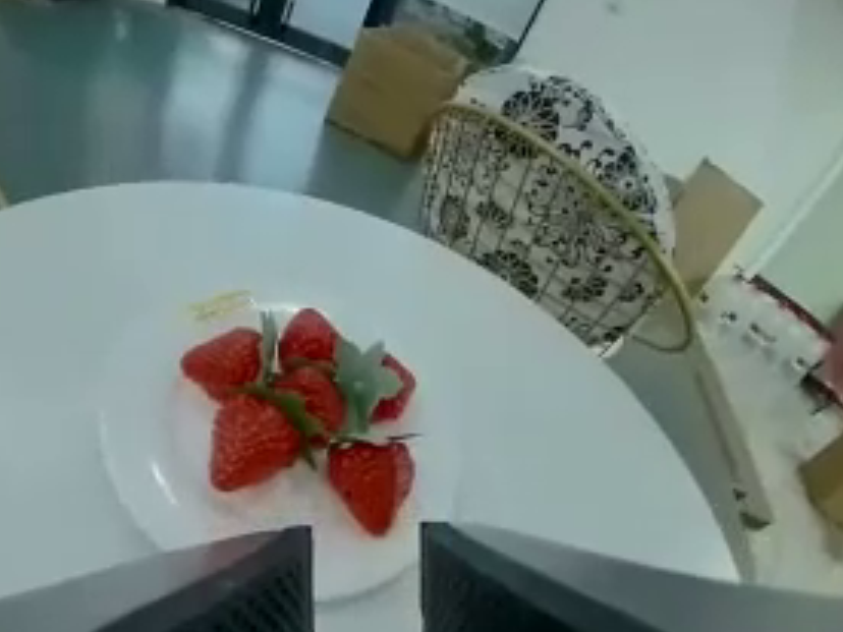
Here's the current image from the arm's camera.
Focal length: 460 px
How wide is the strawberry at (x=371, y=480), for grasping purposes in centimeters? Number only.

2.7

Looking at this photo, what's the depth of the strawberry at (x=371, y=480) in centimeters? Number only.

15.5

How far does the plate at (x=154, y=419) lie from the point of view of this shot in centimeters? Number only.

16.4

